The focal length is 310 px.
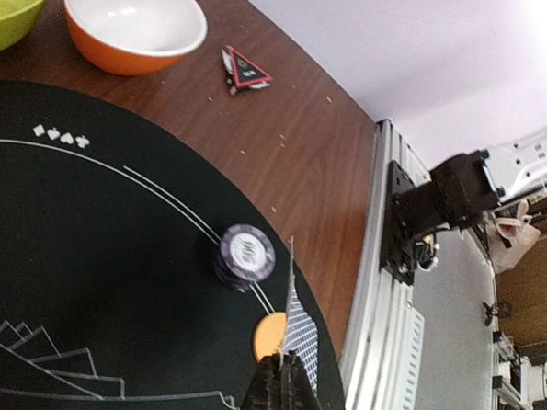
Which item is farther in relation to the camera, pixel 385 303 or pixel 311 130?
pixel 311 130

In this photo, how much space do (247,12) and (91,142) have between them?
32.1 cm

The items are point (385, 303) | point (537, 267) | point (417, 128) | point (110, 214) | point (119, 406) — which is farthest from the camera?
point (537, 267)

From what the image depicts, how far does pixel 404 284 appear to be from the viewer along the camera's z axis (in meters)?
0.362

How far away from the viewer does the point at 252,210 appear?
25.4cm

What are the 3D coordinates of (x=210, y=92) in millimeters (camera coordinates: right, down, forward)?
(-60, -107, 278)

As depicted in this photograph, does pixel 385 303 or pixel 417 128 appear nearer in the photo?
pixel 385 303

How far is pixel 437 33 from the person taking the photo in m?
0.393

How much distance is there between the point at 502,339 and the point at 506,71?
0.576 m

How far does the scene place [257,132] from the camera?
0.298 meters

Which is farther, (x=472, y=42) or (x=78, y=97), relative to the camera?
(x=472, y=42)

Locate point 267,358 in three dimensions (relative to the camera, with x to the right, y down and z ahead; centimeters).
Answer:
(-0.2, 4.6, 8.5)

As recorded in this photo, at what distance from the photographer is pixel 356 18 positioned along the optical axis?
1.369 ft

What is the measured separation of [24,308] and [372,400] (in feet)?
1.000

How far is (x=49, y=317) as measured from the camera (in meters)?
0.132

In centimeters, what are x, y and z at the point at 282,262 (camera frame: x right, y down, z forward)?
(0.8, 4.7, 25.3)

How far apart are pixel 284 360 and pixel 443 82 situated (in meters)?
0.531

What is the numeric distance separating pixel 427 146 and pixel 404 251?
293 millimetres

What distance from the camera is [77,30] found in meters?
0.153

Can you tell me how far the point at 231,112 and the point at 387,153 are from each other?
0.291 meters

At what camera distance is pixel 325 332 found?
0.828 feet

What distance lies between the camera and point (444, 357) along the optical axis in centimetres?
37.3

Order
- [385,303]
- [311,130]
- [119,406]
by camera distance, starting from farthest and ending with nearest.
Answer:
[311,130]
[385,303]
[119,406]
